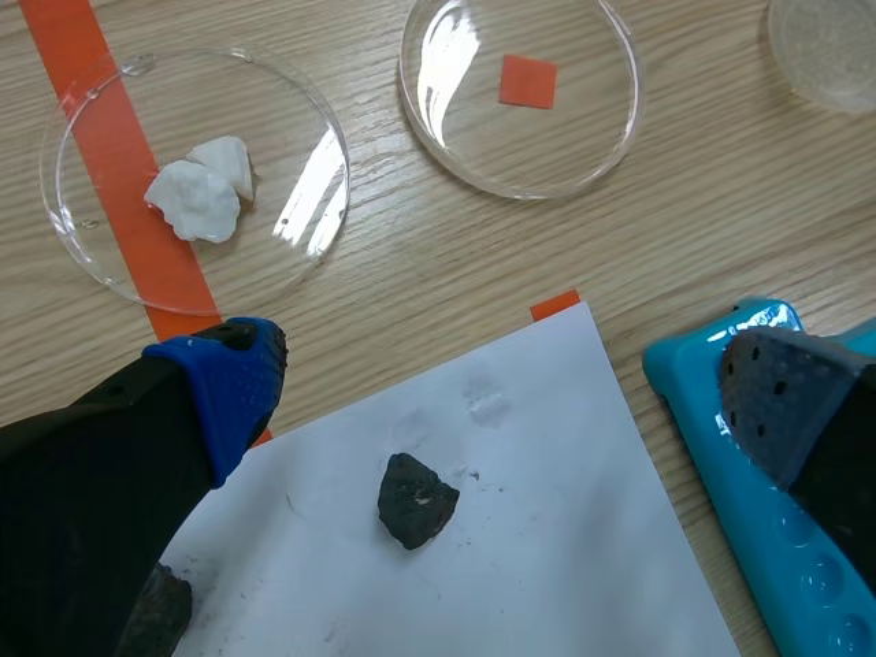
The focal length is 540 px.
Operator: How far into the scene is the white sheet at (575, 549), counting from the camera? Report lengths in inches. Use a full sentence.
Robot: The distance from the camera to the white sheet at (575, 549) is 7.2 inches.
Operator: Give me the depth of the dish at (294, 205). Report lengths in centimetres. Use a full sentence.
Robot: From where the picture was taken, the dish at (294, 205) is about 18.2 centimetres away.
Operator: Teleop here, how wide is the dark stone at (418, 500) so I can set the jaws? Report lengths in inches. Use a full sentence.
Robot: For the dark stone at (418, 500), the width is 1.0 inches.
